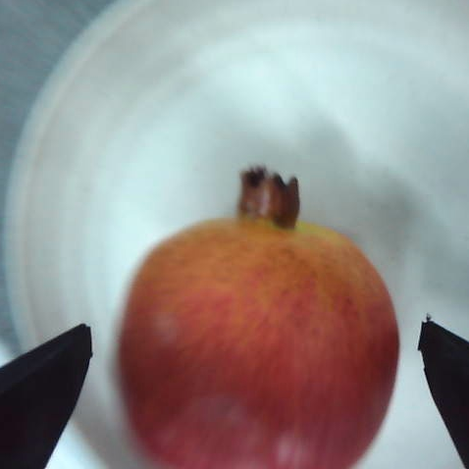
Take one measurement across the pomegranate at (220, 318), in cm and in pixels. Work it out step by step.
Actual size ~ 6.5 cm
Edges: (124, 318), (394, 318)
Size in the image = 394 - 124 = 270 px
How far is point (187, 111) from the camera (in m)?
0.16
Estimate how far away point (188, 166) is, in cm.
16.1
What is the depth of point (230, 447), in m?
0.09
